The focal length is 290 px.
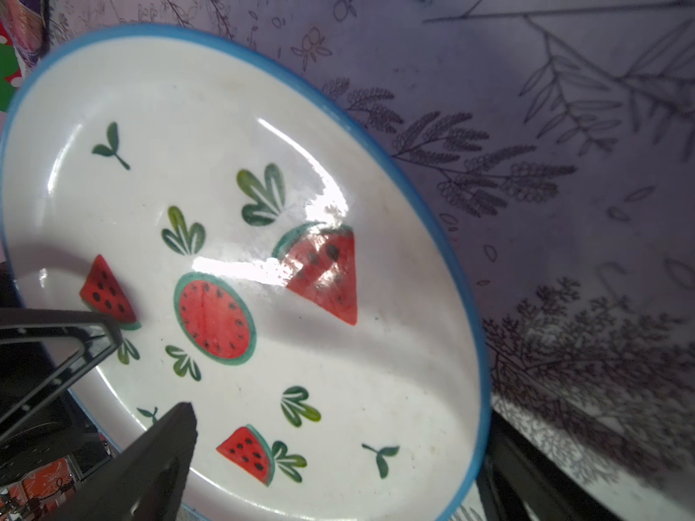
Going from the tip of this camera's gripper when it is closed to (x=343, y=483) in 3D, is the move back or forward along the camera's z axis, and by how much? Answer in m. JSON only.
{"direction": "forward", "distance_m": 0.031}

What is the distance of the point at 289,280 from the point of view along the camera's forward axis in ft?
0.33

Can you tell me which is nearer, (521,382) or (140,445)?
(140,445)

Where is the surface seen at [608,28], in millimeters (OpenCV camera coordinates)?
(58, -49, 68)

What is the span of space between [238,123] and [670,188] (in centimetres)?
10.7

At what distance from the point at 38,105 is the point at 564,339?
18.5 centimetres

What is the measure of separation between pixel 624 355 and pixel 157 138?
152mm

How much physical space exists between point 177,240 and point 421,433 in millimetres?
110

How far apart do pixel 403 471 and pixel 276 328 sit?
6.6 cm

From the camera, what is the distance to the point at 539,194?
0.274ft

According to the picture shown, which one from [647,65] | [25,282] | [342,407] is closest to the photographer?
[647,65]

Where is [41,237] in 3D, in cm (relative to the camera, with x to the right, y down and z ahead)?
(-14.2, -1.0, 12.7)

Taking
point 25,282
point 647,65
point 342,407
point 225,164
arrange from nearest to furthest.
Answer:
point 647,65
point 225,164
point 342,407
point 25,282

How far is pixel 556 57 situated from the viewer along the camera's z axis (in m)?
0.07

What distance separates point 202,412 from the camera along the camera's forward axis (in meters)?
0.15

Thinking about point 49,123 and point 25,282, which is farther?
point 25,282

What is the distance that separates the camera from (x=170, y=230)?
0.11m

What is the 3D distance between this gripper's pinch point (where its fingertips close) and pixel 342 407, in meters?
0.02

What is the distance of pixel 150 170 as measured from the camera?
3.96 inches

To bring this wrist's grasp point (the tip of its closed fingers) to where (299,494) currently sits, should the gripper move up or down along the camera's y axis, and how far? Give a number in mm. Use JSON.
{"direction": "down", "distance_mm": 56}

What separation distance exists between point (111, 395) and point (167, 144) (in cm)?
14.8

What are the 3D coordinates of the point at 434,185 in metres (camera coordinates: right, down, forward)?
(0.028, -0.023, 0.098)

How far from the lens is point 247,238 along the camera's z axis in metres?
0.10

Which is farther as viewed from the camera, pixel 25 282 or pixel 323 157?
pixel 25 282

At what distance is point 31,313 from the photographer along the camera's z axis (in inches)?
4.25

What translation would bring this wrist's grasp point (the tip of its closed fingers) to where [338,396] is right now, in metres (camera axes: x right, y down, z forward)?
(0.003, 0.000, 0.017)

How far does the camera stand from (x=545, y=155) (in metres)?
0.08
